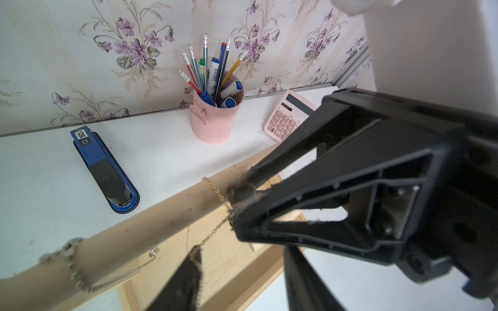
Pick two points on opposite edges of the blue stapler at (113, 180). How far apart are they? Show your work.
Physical size ≈ 15.4 cm
Endpoints: (81, 127), (131, 210)
Size in the image = √((131 − 81)² + (210 − 127)²) = 97 px
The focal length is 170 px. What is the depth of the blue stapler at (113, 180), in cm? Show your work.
Depth = focal length × physical size / size in the image = 170 × 15.4 / 97 = 27.0 cm
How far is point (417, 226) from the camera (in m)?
0.074
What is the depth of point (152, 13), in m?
0.261
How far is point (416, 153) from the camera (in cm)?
5.9
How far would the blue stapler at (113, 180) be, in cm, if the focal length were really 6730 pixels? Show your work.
Depth = focal length × physical size / size in the image = 6730 × 15.4 / 97 = 1068.5 cm
